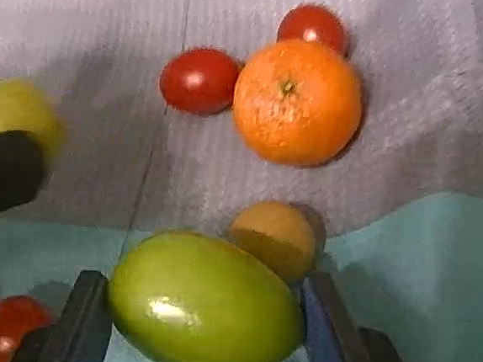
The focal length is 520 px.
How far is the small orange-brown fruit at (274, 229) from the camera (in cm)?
15.4
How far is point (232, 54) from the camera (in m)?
0.215
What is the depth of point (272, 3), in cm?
21.8
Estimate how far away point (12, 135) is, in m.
0.119
